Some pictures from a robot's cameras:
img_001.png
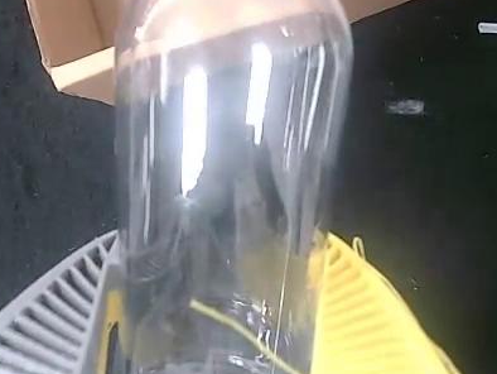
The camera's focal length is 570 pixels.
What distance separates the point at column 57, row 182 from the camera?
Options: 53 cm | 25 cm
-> 25 cm
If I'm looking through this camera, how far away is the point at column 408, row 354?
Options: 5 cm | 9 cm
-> 9 cm
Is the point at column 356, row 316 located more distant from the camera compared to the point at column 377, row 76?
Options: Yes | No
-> No
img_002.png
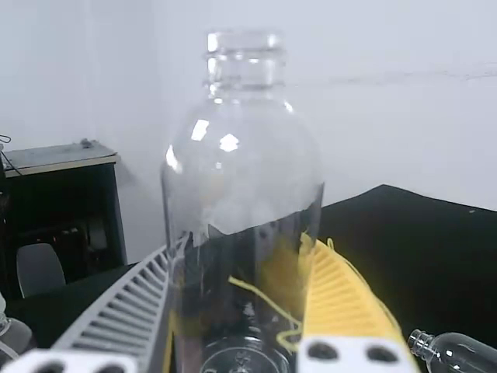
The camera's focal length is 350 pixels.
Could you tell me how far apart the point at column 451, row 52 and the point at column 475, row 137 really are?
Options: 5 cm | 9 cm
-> 9 cm
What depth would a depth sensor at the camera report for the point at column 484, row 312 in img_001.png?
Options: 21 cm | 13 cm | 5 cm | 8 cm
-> 21 cm
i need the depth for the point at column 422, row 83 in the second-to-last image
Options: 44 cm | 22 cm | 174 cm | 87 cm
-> 22 cm
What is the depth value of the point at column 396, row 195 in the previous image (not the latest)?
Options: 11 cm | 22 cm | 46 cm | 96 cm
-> 22 cm
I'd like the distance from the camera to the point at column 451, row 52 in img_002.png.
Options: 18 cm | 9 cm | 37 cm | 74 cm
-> 37 cm
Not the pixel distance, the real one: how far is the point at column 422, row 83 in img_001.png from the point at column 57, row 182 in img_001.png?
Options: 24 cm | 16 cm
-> 16 cm
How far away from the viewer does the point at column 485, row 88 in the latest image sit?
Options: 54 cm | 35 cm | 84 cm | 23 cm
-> 35 cm
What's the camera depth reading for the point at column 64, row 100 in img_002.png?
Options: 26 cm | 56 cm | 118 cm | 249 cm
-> 118 cm
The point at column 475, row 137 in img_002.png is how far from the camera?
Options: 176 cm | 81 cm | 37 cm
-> 37 cm
